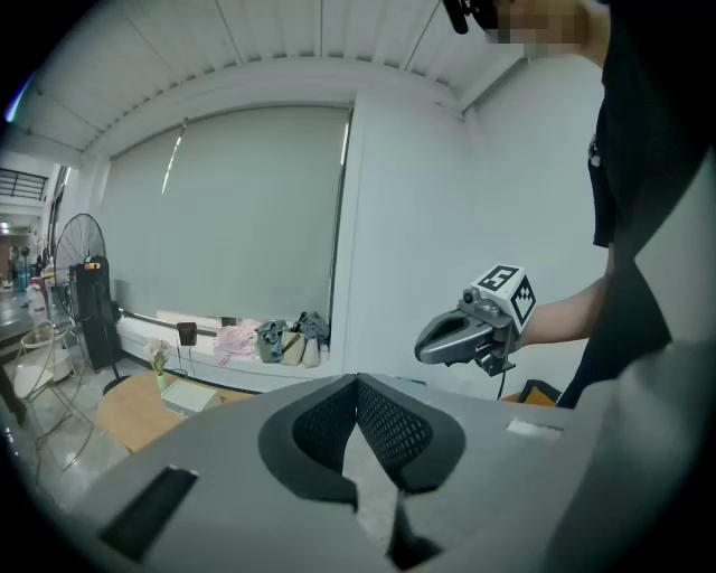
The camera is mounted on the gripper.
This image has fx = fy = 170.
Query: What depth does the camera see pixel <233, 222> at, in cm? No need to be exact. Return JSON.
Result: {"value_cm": 114}
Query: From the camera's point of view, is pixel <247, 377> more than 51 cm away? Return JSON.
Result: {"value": true}
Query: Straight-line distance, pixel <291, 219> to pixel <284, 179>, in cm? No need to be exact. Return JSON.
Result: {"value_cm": 35}
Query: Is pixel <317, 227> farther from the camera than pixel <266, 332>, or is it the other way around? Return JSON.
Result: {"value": "pixel <317, 227>"}
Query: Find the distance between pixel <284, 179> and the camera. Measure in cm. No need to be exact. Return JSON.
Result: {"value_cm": 116}
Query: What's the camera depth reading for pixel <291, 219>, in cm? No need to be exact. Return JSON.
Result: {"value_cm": 122}
